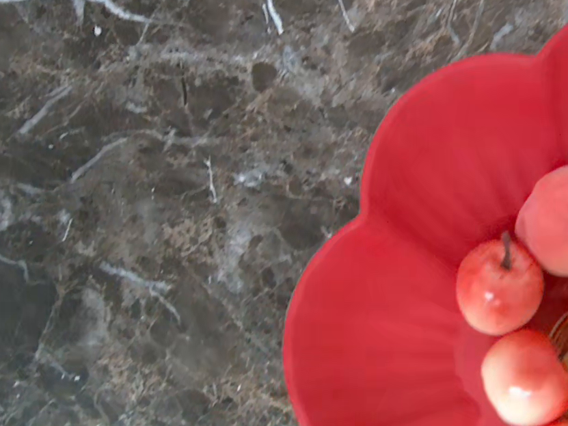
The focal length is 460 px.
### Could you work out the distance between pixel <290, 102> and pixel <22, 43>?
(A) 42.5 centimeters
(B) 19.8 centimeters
B

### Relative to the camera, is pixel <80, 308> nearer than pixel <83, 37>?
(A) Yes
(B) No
A

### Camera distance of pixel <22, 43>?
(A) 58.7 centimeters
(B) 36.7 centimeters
B

